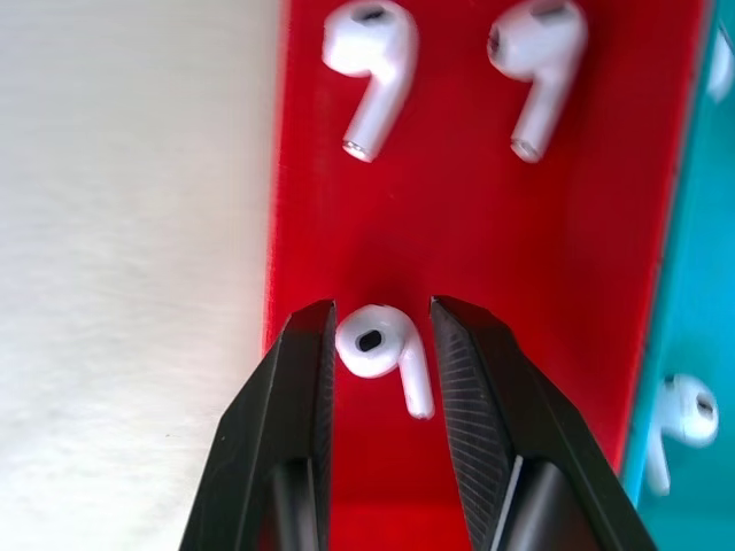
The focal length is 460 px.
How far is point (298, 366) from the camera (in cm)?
6.9
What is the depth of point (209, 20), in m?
0.104
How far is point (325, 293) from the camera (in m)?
0.110
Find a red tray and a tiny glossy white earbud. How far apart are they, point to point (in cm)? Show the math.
Red tray: at (549, 243), depth ≈ 10.9 cm
Tiny glossy white earbud: at (536, 40), depth ≈ 9.9 cm
Difference across the image ≈ 4.4 cm
Depth difference = 10.9 - 9.9 = 1.0 cm
Total distance = √(difference across the image² + depth difference²) = √(4.4² + 1.0²) = 4.5 cm
